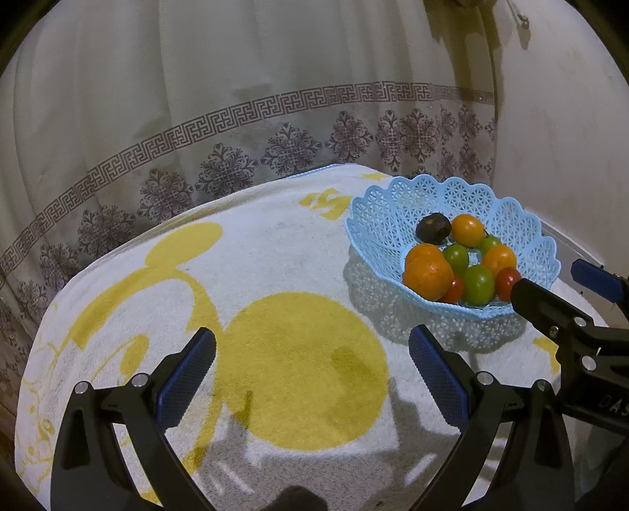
[request] Do you think the point at x=240, y=139 or the point at x=396, y=256 is closer to the camera? Reply in plain English.
[reply] For the point at x=240, y=139 versus the point at x=396, y=256, closer to the camera is the point at x=396, y=256.
[request] Depth to the point at x=331, y=238, please. Reply in plain English.
[reply] The distance between the lens and the point at x=331, y=238 is 294 mm.
[request] Tell me how far into the scene the point at x=339, y=412 sits, measured from the camera. Reply in plain English.
[reply] The depth of the point at x=339, y=412 is 144 mm.
[request] Give me the depth of the point at x=181, y=88. Reply in plain English.
[reply] Along the camera's viewing axis, the point at x=181, y=88 is 339 mm out.
